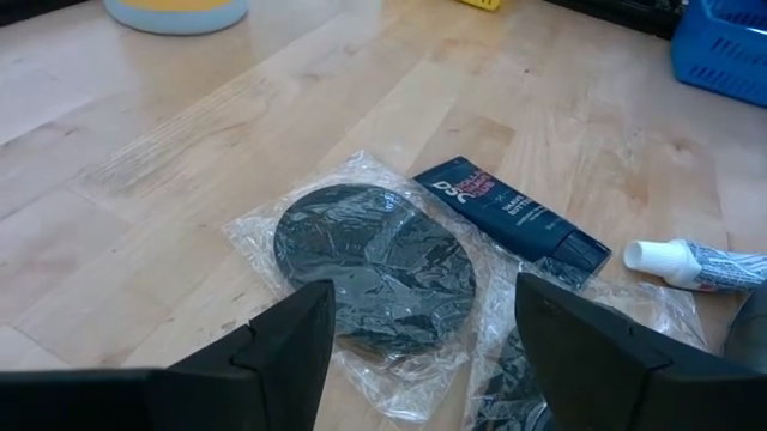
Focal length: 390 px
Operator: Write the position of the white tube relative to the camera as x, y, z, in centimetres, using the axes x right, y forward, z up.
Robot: (15.3, 18.6, -2.4)
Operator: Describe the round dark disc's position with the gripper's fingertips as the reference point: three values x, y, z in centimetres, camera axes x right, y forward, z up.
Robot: (-2.4, 7.6, 1.0)
